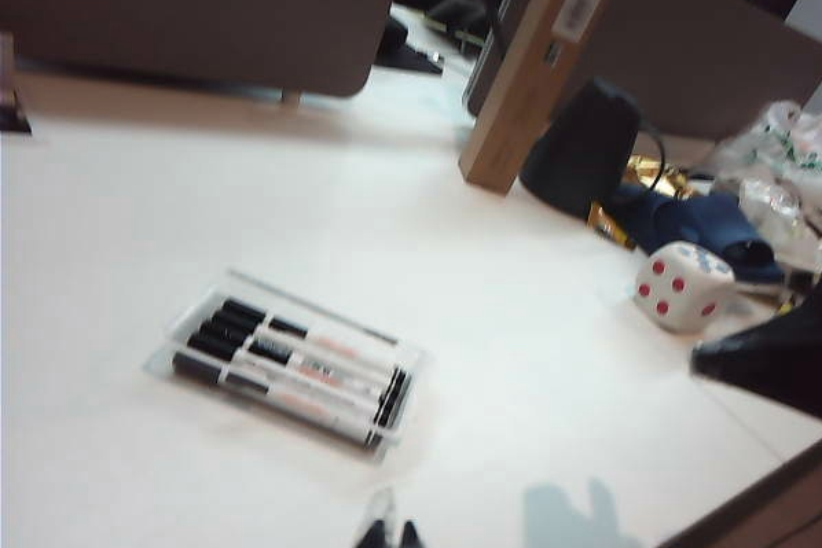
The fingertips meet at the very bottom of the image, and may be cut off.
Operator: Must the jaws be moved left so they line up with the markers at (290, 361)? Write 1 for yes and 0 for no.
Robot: 1
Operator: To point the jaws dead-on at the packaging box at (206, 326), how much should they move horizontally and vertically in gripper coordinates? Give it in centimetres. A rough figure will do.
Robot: It's 16 cm to the left and 15 cm down.
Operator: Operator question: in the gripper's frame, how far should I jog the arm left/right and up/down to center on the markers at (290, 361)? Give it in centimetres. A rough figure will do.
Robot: The sideways and vertical offset from the gripper's axis to the markers at (290, 361) is 10 cm to the left and 17 cm down.
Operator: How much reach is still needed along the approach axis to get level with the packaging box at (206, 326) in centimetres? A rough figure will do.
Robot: 30 cm ahead.
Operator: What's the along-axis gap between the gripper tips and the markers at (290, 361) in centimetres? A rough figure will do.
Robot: 29 cm ahead.
